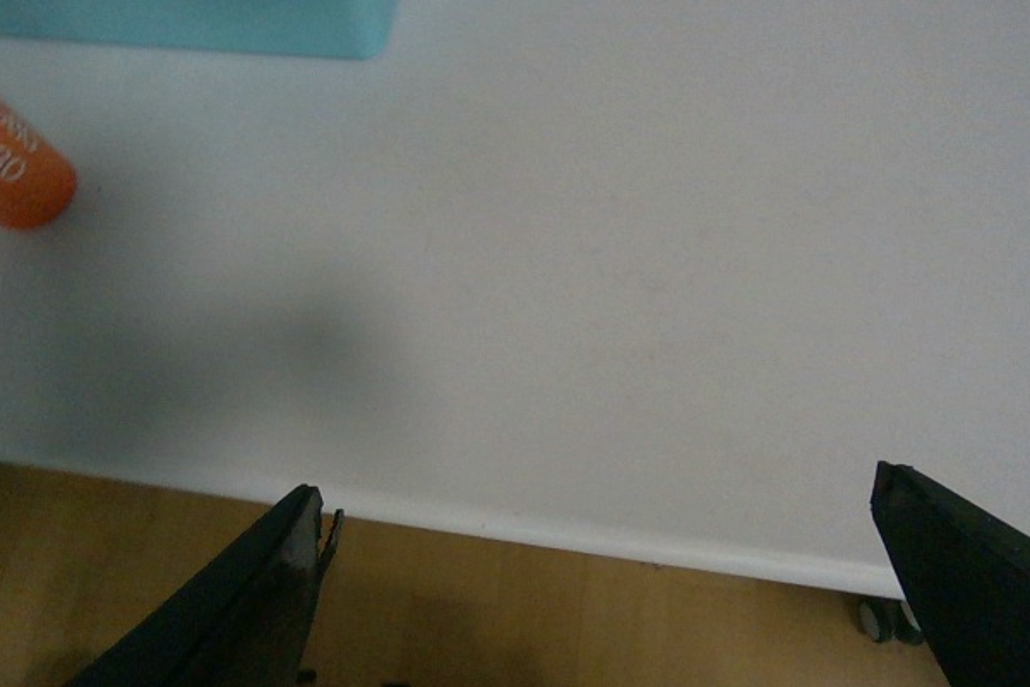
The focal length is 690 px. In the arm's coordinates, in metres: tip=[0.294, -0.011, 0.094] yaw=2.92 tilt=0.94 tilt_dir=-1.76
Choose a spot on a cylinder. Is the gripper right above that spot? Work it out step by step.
Cylinder: at (9, 167)
Where the gripper would land: (543, 623)
Error right in the image ≈ -0.239 m
Error up in the image ≈ 0.166 m
Image right, in the arm's axes = (cos(yaw), sin(yaw)) = (cos(2.92), sin(2.92)) = (-0.976, 0.220)
Image up, in the arm's axes = (-sin(yaw), cos(yaw)) = (-0.220, -0.976)
Move = error right * image right + error up * image up = -0.239 * (-0.976, 0.220) + 0.166 * (-0.220, -0.976) = (0.197, -0.215) m
New position = tip + move = (0.294, -0.011) + (0.197, -0.215) = (0.491, -0.226) m
Distance to move = sqrt(0.197^2 + (-0.215)^2) = 0.292 m
Lined up (within 0.02 m)? 0.292 >= 0.02, so no
